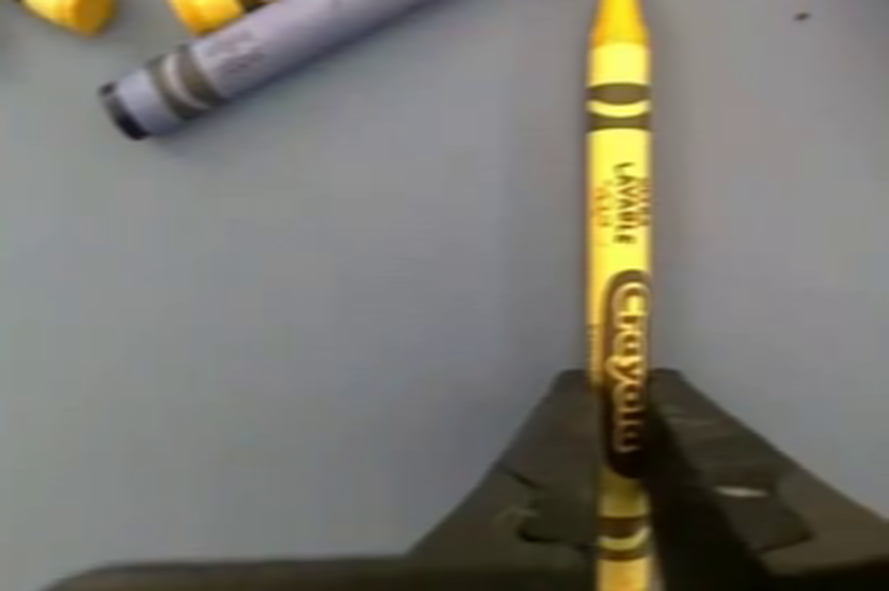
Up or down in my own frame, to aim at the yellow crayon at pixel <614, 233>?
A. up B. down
A

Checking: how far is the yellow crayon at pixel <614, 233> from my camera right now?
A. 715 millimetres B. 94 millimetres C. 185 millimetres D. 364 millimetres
B

